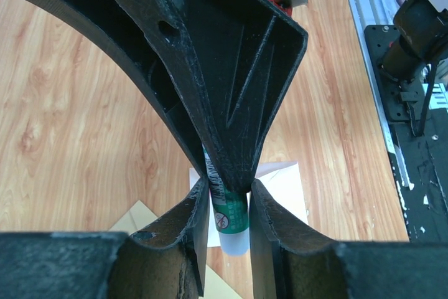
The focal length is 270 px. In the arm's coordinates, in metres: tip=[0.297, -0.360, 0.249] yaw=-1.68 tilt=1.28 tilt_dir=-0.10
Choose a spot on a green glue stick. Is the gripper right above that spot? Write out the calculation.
Green glue stick: pixel (229, 202)
Spot straight below the gripper: (230, 183)
Gap right in the picture: about 0.000 m
Gap up in the picture: about -0.013 m
Picture right, in the arm's axes = (cos(yaw), sin(yaw)) = (cos(-1.68), sin(-1.68)) = (-0.109, -0.994)
Picture up, in the arm's axes = (-sin(yaw), cos(yaw)) = (0.994, -0.109)
Move = gap right * picture right + gap up * picture up = 0.000 * (-0.109, -0.994) + (-0.013) * (0.994, -0.109) = (-0.013, 0.001) m
New position = tip + move = (0.297, -0.360) + (-0.013, 0.001) = (0.284, -0.359) m
Length of the move = sqrt((-0.013)^2 + 0.001^2) = 0.013 m
Lined up (within 0.02 m)? 0.013 < 0.02, so yes
